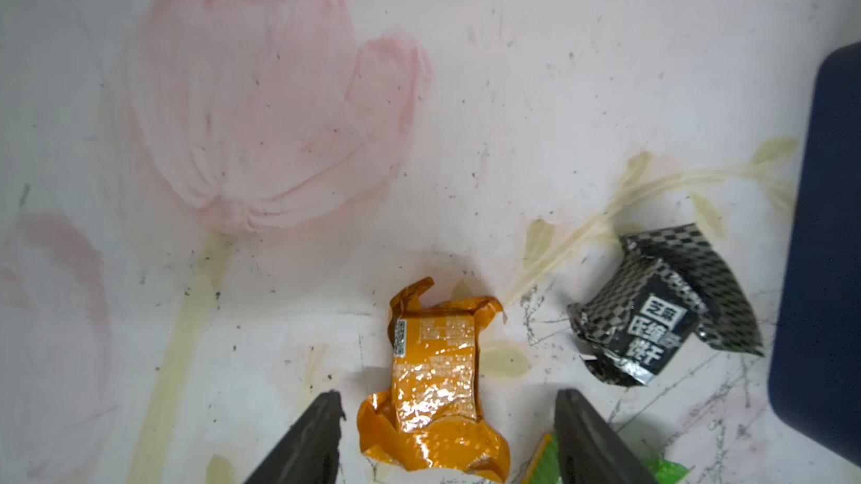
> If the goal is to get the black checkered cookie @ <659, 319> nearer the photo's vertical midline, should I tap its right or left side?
right
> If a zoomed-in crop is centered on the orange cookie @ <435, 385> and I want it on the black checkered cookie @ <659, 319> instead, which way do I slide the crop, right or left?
right
